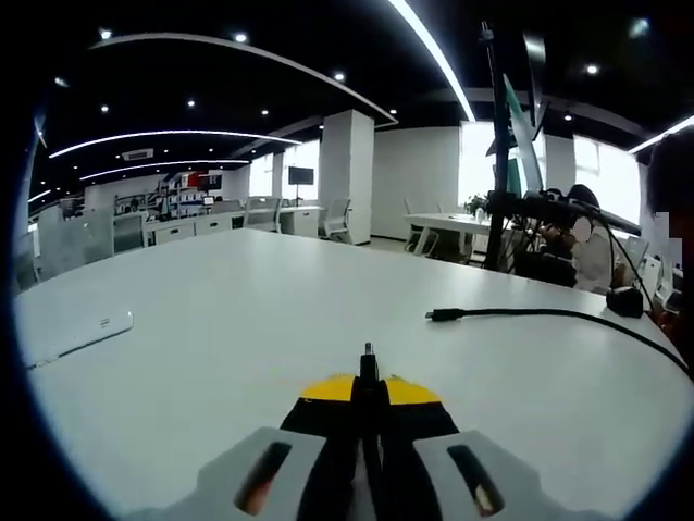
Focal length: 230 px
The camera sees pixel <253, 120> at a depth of 401.2 cm.
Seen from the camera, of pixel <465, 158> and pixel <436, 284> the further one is pixel <465, 158>.
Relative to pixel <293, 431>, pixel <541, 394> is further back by 2.0 cm.
